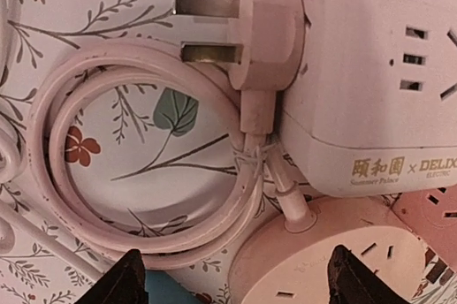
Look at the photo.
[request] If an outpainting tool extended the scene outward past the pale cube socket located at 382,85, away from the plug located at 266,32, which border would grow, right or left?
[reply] Right.
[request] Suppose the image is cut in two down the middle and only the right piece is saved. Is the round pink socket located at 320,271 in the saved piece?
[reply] Yes.
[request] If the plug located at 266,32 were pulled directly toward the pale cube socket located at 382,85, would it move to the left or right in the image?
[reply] Right.
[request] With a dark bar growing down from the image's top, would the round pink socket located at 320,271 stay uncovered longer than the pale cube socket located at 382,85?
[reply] Yes.
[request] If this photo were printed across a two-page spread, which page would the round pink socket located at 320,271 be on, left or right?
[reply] Right.
